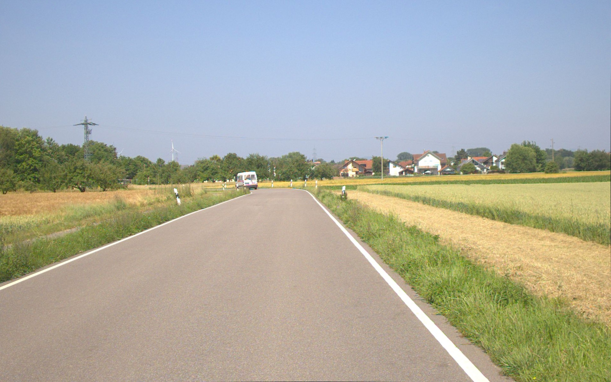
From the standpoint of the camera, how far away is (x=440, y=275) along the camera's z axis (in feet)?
45.7

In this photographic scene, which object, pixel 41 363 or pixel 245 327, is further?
pixel 245 327

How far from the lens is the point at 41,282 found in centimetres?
1606

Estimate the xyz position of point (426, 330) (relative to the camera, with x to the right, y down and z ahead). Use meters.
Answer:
(1.20, 1.38, 10.56)

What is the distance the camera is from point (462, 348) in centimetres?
951

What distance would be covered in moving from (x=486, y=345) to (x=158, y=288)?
6.19 meters

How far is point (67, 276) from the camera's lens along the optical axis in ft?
55.1

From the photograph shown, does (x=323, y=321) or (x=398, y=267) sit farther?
(x=398, y=267)

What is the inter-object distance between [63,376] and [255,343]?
1976mm

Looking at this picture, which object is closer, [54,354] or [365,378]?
[365,378]

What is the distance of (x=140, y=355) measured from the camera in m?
9.06

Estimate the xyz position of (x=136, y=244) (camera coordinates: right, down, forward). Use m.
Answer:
(-3.77, 1.28, 24.52)

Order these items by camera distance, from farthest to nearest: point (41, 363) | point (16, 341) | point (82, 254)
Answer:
1. point (82, 254)
2. point (16, 341)
3. point (41, 363)

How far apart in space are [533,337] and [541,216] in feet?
92.9

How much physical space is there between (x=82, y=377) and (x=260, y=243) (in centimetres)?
1490

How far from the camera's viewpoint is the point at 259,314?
11628 mm

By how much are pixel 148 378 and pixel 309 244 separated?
14683 millimetres

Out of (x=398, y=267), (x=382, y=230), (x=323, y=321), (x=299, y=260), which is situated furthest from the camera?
(x=382, y=230)

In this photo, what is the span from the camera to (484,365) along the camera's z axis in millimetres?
8681

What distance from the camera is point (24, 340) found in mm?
10222

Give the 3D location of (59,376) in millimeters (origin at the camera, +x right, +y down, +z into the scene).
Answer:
(-1864, 1440, 8334)

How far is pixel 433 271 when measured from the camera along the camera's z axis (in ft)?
47.1

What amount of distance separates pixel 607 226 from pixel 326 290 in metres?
16.3
